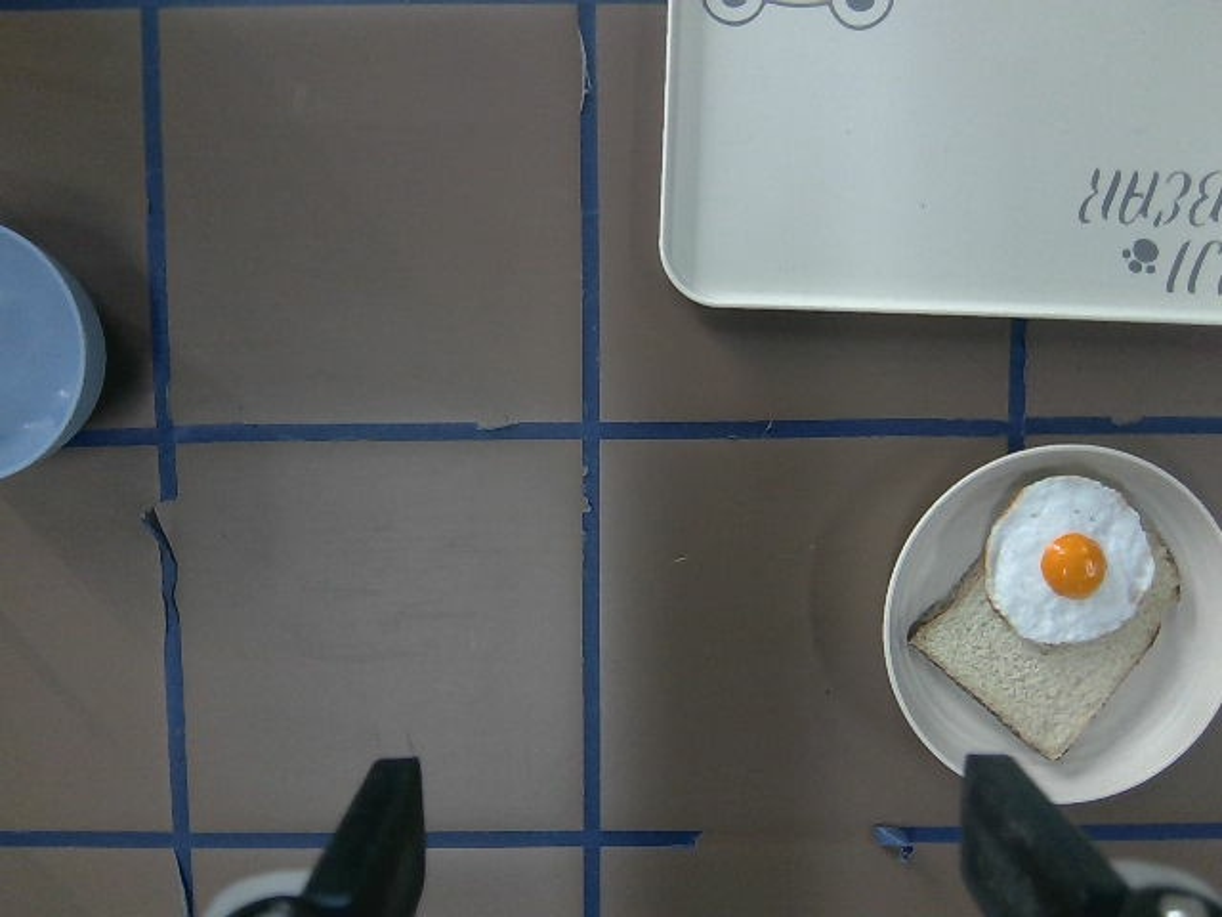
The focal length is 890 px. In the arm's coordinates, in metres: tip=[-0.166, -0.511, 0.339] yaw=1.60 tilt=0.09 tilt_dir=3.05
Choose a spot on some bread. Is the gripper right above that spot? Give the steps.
Bread: at (1041, 688)
Where the gripper would land: (637, 545)
Gap right in the image ≈ 0.223 m
Gap up in the image ≈ -0.082 m
Image right, in the arm's axes = (cos(yaw), sin(yaw)) = (cos(1.60), sin(1.60)) = (-0.029, 1.000)
Image up, in the arm's axes = (-sin(yaw), cos(yaw)) = (-1.000, -0.029)
Move = gap right × image right + gap up × image up = 0.223 × (-0.029, 1.000) + (-0.082) × (-1.000, -0.029) = (0.076, 0.225) m
Target = tip + move = (-0.166, -0.511) + (0.076, 0.225) = (-0.090, -0.286) m
Length of the move = √(0.076² + 0.225²) = 0.237 m
Lined up (within 0.02 m)? 0.237 ≥ 0.02, so no
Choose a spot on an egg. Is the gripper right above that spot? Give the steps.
Egg: at (1066, 553)
Where the gripper would land: (637, 545)
Gap right in the image ≈ 0.229 m
Gap up in the image ≈ -0.005 m
Image right, in the arm's axes = (cos(yaw), sin(yaw)) = (cos(1.60), sin(1.60)) = (-0.029, 1.000)
Image up, in the arm's axes = (-sin(yaw), cos(yaw)) = (-1.000, -0.029)
Move = gap right × image right + gap up × image up = 0.229 × (-0.029, 1.000) + (-0.005) × (-1.000, -0.029) = (-0.002, 0.229) m
Target = tip + move = (-0.166, -0.511) + (-0.002, 0.229) = (-0.168, -0.282) m
Length of the move = √((-0.002)² + 0.229²) = 0.229 m
Lined up (within 0.02 m)? 0.229 ≥ 0.02, so no
